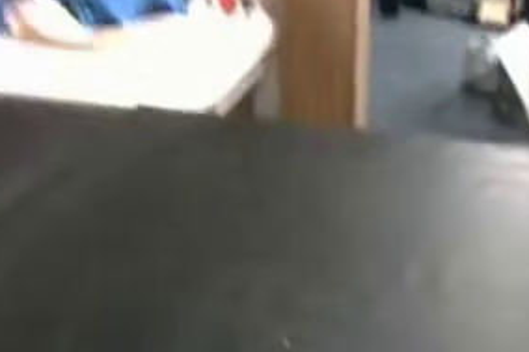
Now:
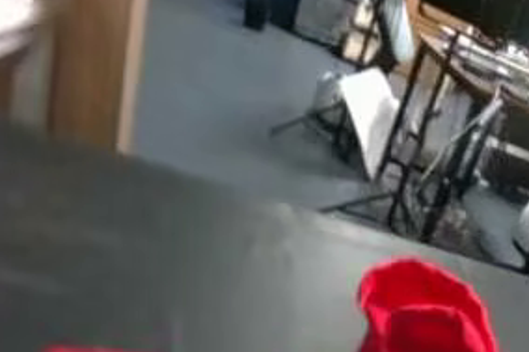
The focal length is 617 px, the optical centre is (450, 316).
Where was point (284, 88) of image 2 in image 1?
[430, 66]
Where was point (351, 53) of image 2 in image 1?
[487, 16]
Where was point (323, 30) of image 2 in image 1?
[454, 2]
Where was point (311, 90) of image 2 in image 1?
[460, 61]
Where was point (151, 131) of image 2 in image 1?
hidden
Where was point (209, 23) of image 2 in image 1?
hidden
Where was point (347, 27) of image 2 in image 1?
out of view
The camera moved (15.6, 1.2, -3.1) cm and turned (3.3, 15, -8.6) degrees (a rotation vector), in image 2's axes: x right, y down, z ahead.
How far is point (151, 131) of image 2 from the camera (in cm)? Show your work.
Same point in image 1: hidden, so can't triangulate
Depth by eye ~ 259.0 cm
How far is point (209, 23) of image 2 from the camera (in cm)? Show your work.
Same point in image 1: hidden, so can't triangulate
Depth by eye ~ 462.0 cm
